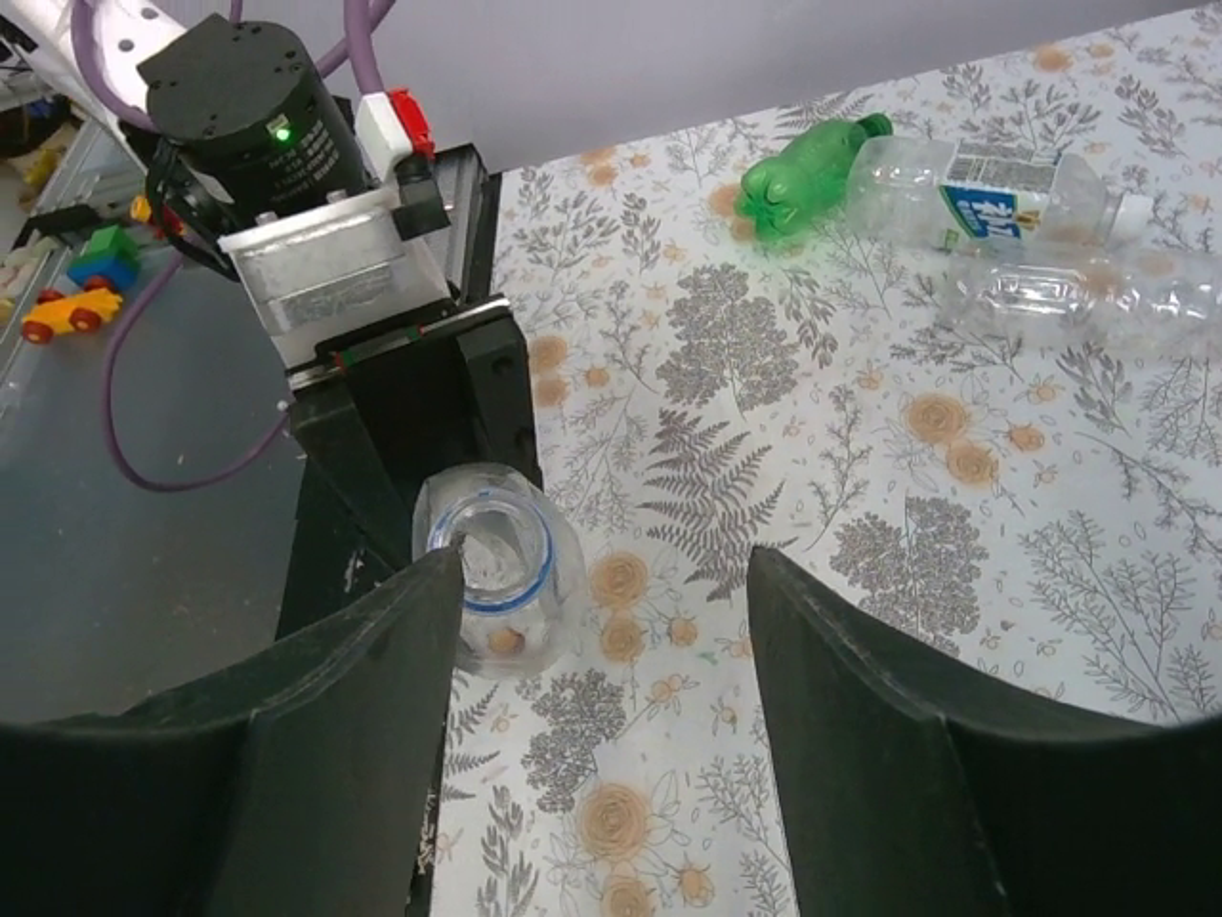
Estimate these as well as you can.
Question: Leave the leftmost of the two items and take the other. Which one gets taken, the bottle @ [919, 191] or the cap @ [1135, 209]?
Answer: the cap

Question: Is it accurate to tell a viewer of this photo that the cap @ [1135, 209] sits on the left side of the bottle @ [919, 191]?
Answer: no

